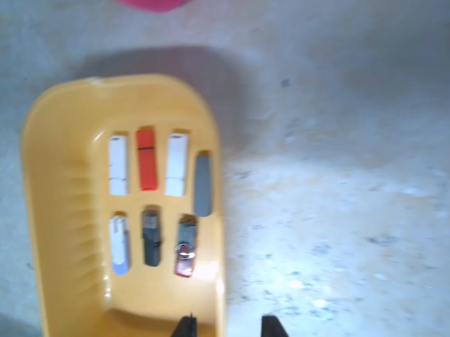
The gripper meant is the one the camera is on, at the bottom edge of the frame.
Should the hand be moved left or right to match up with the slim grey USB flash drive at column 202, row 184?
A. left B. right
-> A
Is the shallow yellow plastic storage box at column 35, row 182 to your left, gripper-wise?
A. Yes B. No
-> A
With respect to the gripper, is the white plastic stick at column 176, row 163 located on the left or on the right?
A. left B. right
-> A
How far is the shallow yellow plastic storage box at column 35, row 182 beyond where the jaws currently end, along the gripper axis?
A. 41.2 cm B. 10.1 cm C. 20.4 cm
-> B
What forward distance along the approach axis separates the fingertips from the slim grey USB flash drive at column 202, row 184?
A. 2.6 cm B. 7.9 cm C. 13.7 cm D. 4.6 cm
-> C
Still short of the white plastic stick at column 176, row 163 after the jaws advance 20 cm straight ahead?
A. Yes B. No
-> B
